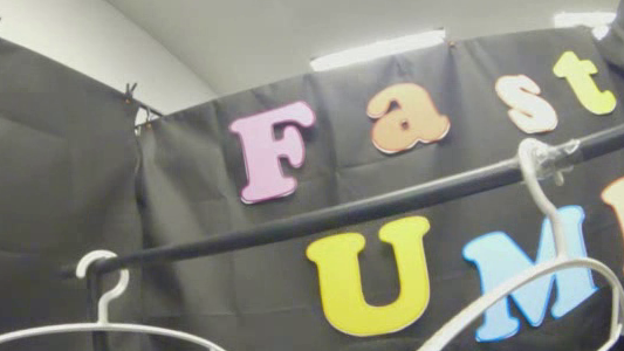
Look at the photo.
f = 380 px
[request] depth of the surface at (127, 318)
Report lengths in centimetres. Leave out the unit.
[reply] 89.5
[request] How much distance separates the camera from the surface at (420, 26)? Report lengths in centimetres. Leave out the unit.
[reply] 265.1
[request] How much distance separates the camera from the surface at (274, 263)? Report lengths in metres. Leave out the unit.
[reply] 1.023
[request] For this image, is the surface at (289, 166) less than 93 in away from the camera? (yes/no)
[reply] yes
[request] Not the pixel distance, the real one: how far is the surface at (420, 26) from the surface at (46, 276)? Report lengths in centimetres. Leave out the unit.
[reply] 295.9
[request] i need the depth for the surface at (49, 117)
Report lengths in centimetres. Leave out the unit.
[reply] 92.1
